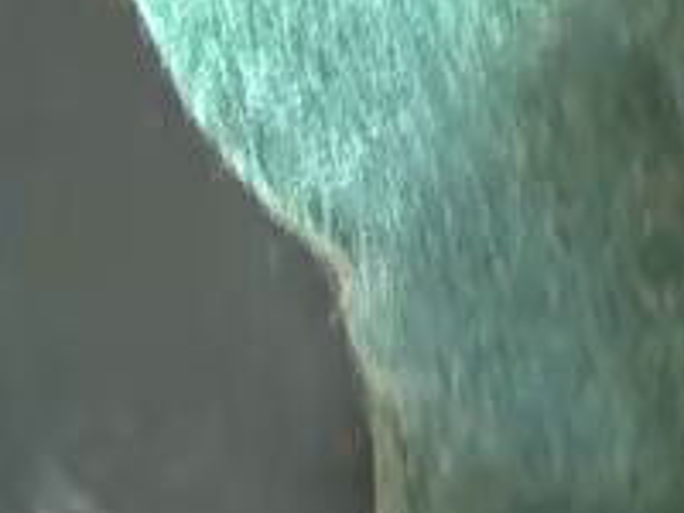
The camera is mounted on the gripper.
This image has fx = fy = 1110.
Measured in 3D, the distance from the point at 159,138 to the point at 535,196 is 55 millimeters.
The point at 583,49 lies at a distance from the point at 59,306 of about 74 millimeters.
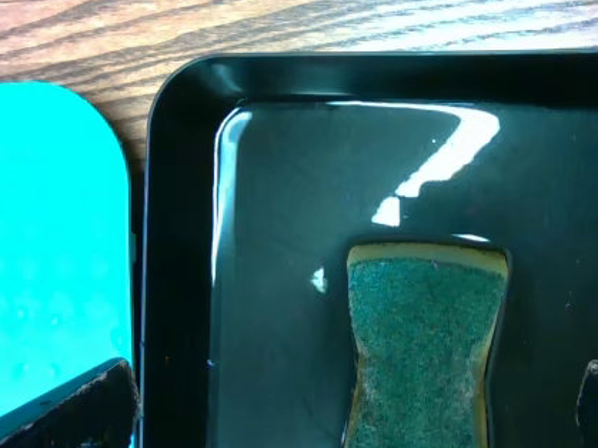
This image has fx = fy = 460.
Measured in 3D, the distance from the point at 57,408 to the point at 324,413 is 134 millimeters.
The point at 323,70 lies at a distance from the point at 230,368 of about 128 millimeters.
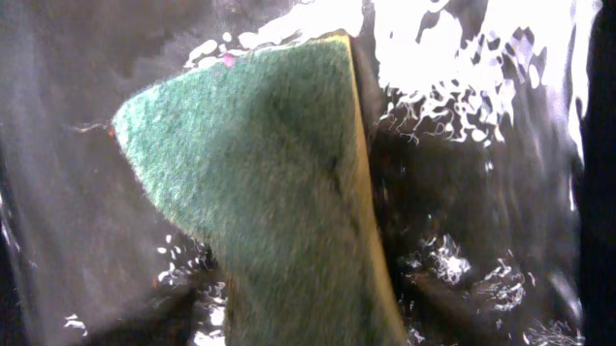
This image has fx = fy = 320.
Measured in 3D, the distance from the point at 408,28 to the point at 495,170 is 47 millimeters.
The point at 192,26 lies at a distance from the point at 499,140 of about 93 millimeters.
